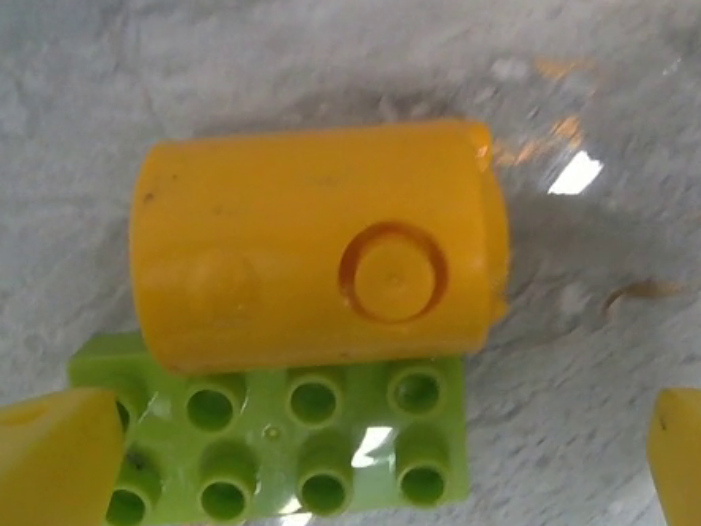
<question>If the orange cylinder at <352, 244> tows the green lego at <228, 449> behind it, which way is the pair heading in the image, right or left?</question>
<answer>right</answer>
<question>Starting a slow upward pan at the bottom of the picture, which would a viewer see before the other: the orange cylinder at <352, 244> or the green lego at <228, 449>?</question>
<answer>the green lego</answer>
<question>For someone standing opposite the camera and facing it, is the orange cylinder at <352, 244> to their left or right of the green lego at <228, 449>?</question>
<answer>left</answer>
